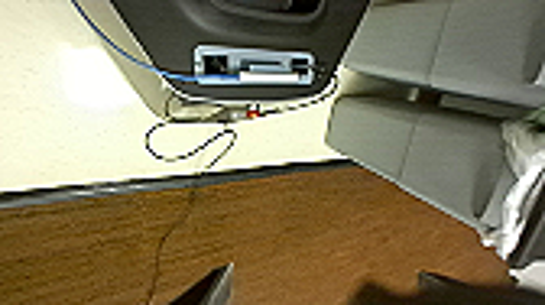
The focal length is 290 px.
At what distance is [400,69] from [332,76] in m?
0.359

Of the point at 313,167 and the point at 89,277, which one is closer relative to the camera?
the point at 89,277

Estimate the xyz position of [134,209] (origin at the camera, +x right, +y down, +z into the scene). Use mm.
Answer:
(-389, 160, 831)

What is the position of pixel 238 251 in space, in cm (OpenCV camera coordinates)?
(-12.3, 35.9, 106.8)

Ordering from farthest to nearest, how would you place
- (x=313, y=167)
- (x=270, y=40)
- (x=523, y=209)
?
(x=313, y=167) → (x=523, y=209) → (x=270, y=40)

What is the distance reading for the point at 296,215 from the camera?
117.0 centimetres

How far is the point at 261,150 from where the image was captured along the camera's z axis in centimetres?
99.0

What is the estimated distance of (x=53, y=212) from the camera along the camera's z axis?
730 millimetres

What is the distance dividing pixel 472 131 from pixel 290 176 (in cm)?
58.2

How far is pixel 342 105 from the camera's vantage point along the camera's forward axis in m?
1.051

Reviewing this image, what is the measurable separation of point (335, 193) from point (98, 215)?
86.8 cm

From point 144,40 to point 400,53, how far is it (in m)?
0.700

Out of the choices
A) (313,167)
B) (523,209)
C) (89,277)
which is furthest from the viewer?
(313,167)

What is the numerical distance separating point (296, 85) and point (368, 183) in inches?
37.13

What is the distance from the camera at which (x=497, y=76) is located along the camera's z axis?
0.628 meters

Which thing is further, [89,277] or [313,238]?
[313,238]

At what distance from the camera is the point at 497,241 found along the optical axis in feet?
2.153

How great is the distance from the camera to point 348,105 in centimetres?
103.3

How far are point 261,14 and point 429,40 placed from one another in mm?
533

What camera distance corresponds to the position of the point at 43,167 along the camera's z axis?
0.691 m

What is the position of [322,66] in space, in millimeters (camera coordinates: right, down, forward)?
(95, -163, 556)

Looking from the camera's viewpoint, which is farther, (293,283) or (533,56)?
(293,283)

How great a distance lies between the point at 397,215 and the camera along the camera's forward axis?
156.8 cm
